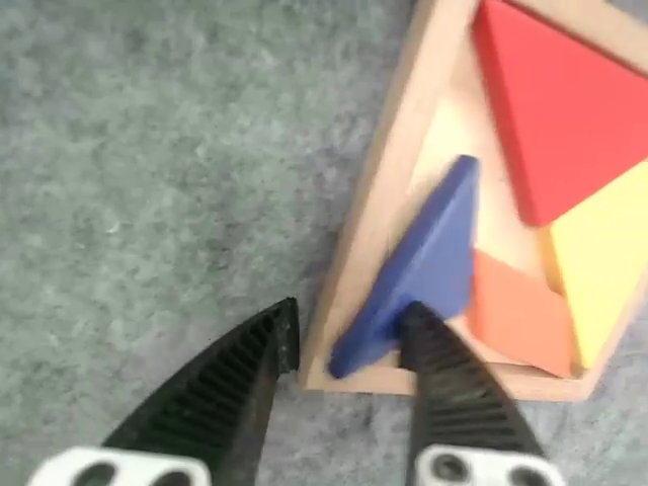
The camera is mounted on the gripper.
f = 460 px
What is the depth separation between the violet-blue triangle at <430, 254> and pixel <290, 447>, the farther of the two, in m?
0.022
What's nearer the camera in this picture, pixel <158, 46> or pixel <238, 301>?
pixel <158, 46>
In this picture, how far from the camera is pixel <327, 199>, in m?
0.124
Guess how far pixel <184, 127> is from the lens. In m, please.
0.105
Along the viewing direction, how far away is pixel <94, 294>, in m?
0.110
